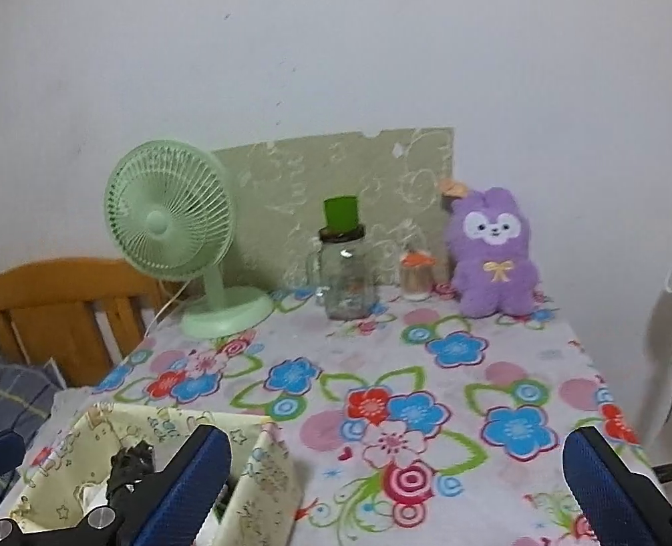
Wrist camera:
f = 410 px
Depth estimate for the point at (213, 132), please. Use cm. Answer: 72.9 centimetres.
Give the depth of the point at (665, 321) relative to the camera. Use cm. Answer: 68.4 centimetres.
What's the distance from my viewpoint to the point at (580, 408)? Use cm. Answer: 37.3 centimetres.
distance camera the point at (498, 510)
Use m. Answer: 0.281 metres.
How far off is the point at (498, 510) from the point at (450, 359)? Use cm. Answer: 24.2 centimetres.
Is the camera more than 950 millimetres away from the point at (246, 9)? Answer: No.
